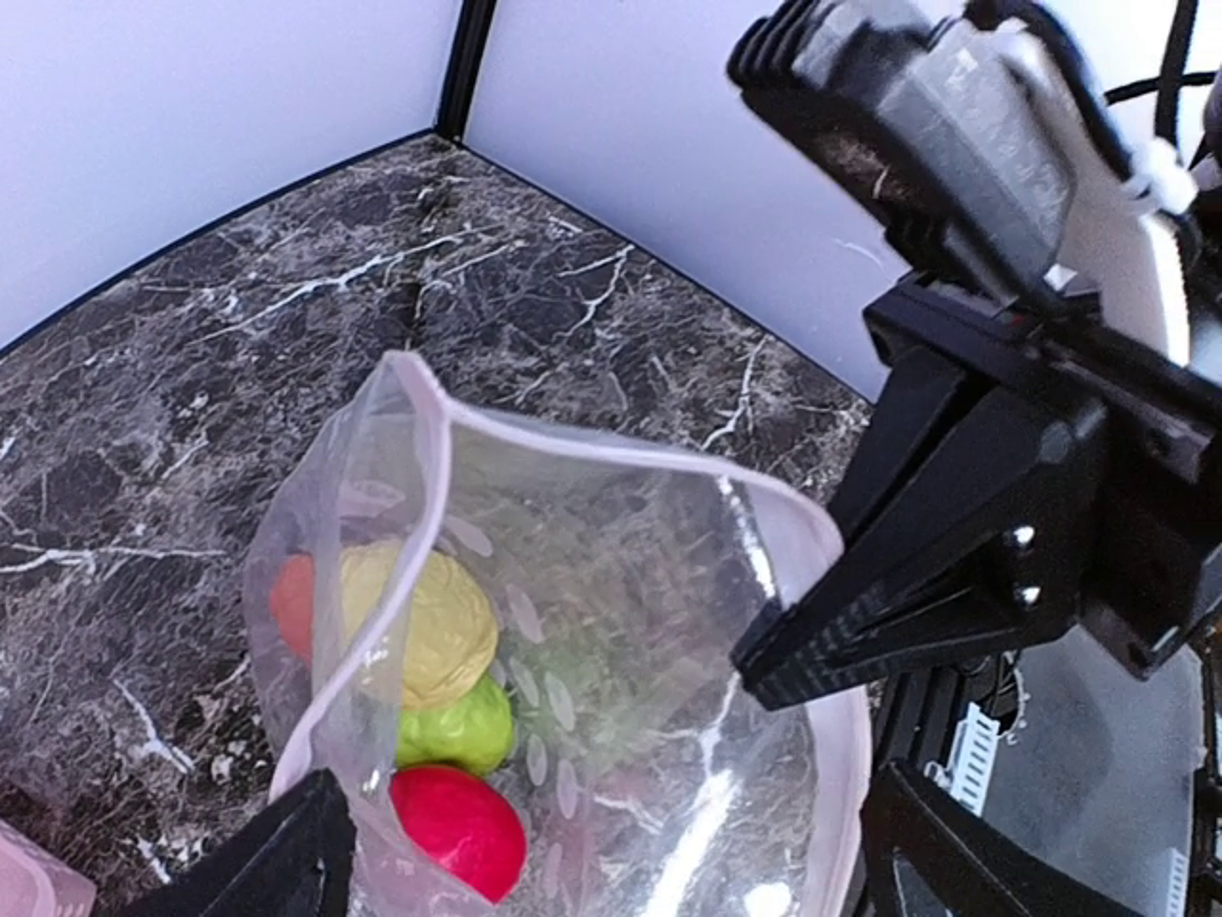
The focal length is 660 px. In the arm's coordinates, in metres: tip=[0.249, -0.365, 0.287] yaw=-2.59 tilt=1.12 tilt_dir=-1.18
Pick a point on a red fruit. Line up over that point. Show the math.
Red fruit: pixel (451, 812)
Where the gripper would land: (465, 865)
Offset right in the image ≈ -0.008 m
Offset up in the image ≈ 0.024 m
Image right, in the arm's axes = (cos(yaw), sin(yaw)) = (cos(-2.59), sin(-2.59)) = (-0.852, -0.524)
Image up, in the arm's axes = (-sin(yaw), cos(yaw)) = (0.524, -0.852)
Move = offset right × image right + offset up × image up = -0.008 × (-0.852, -0.524) + 0.024 × (0.524, -0.852) = (0.019, -0.016) m
Goal = tip + move = (0.249, -0.365) + (0.019, -0.016) = (0.268, -0.381) m
Distance to move = √(0.019² + (-0.016)²) = 0.025 m
Already lined up (within 0.02 m)? 0.025 ≥ 0.02, so no
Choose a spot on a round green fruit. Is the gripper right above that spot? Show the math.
Round green fruit: pixel (468, 734)
Where the gripper would land: (465, 865)
Offset right in the image ≈ -0.002 m
Offset up in the image ≈ 0.062 m
Image right, in the arm's axes = (cos(yaw), sin(yaw)) = (cos(-2.59), sin(-2.59)) = (-0.852, -0.524)
Image up, in the arm's axes = (-sin(yaw), cos(yaw)) = (0.524, -0.852)
Move = offset right × image right + offset up × image up = -0.002 × (-0.852, -0.524) + 0.062 × (0.524, -0.852) = (0.034, -0.052) m
Goal = tip + move = (0.249, -0.365) + (0.034, -0.052) = (0.283, -0.417) m
Distance to move = √(0.034² + (-0.052)²) = 0.062 m
Lined up (within 0.02 m)? 0.062 ≥ 0.02, so no
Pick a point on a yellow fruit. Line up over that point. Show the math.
Yellow fruit: pixel (451, 631)
Where the gripper would land: (465, 865)
Offset right in the image ≈ -0.017 m
Offset up in the image ≈ 0.092 m
Image right, in the arm's axes = (cos(yaw), sin(yaw)) = (cos(-2.59), sin(-2.59)) = (-0.852, -0.524)
Image up, in the arm's axes = (-sin(yaw), cos(yaw)) = (0.524, -0.852)
Move = offset right × image right + offset up × image up = -0.017 × (-0.852, -0.524) + 0.092 × (0.524, -0.852) = (0.063, -0.069) m
Goal = tip + move = (0.249, -0.365) + (0.063, -0.069) = (0.312, -0.434) m
Distance to move = √(0.063² + (-0.069)²) = 0.093 m
Already lined up (within 0.02 m)? 0.093 ≥ 0.02, so no
